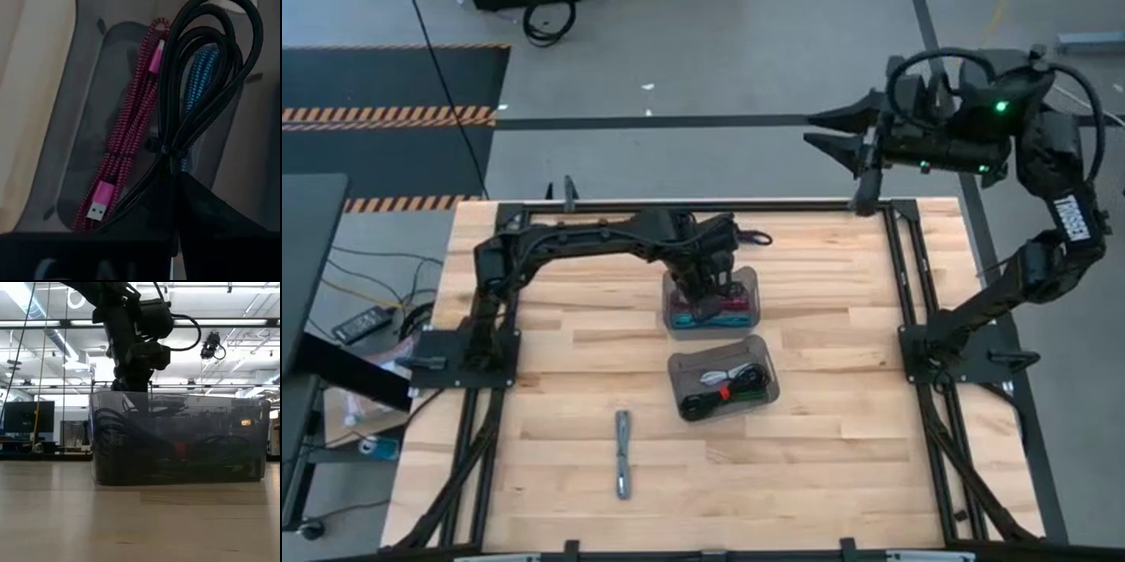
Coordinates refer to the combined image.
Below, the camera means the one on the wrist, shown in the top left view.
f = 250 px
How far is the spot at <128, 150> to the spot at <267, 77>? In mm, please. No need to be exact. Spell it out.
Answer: one hundred thirty-five millimetres
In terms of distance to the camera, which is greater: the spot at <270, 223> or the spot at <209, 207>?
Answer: the spot at <270, 223>
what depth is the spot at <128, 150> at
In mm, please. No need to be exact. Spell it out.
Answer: one hundred eighty-nine millimetres
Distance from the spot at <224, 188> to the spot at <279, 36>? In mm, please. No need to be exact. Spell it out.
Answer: one hundred forty millimetres
